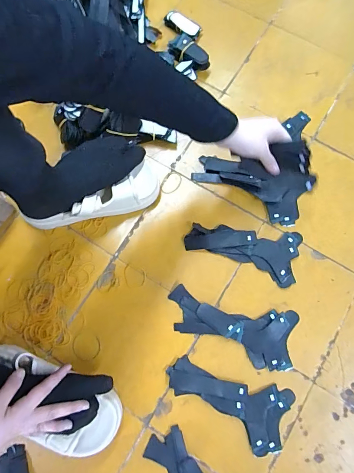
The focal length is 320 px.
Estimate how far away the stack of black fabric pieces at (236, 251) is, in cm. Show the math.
Edges: (183, 242), (299, 254)
Physical size ≈ 21.0 cm
Apparent size = √((299 - 183)² + (254 - 242)²) = 117 px
Distance from the camera = focal length · physical size / apparent size = 320 · 21.0 / 117 = 57.4 cm
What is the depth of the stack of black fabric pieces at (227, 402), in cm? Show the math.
Edges: (166, 370), (290, 409)
Physical size ≈ 21.1 cm
Apparent size = √((290 - 166)² + (409 - 370)²) = 130 px
Distance from the camera = focal length · physical size / apparent size = 320 · 21.1 / 130 = 51.9 cm
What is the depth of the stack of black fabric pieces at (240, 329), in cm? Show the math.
Edges: (168, 295), (296, 326)
Physical size ≈ 22.4 cm
Apparent size = √((296 - 168)² + (326 - 295)²) = 132 px
Distance from the camera = focal length · physical size / apparent size = 320 · 22.4 / 132 = 54.3 cm
